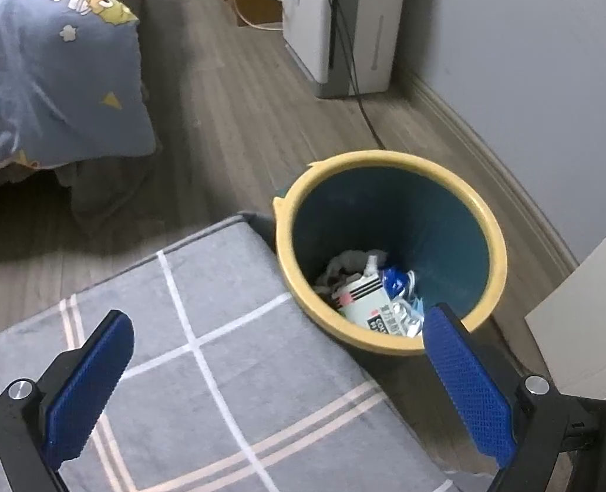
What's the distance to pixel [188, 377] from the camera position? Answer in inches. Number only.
12
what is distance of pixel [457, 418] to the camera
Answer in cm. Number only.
51
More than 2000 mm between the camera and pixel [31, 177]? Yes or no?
no
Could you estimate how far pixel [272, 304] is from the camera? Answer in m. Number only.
0.36
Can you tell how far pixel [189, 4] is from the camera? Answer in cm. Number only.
152
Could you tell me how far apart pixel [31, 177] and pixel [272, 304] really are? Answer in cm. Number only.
84
